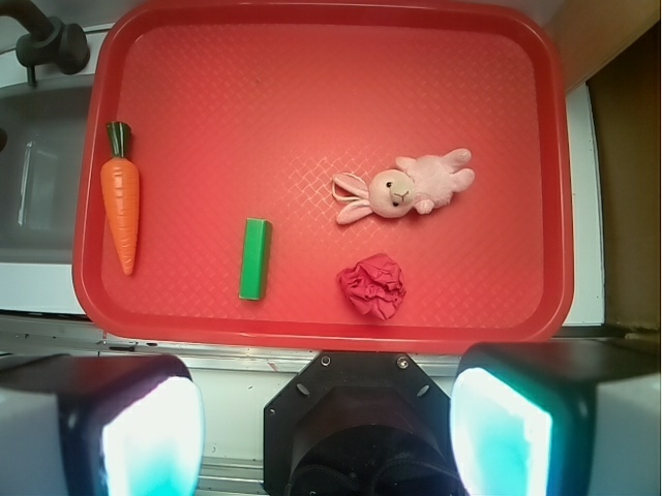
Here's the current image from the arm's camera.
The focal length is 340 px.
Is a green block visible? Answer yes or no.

yes

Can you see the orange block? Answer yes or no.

no

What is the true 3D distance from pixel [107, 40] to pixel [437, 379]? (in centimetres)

42.9 centimeters

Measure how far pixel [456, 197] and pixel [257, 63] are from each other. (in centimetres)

21.5 centimeters

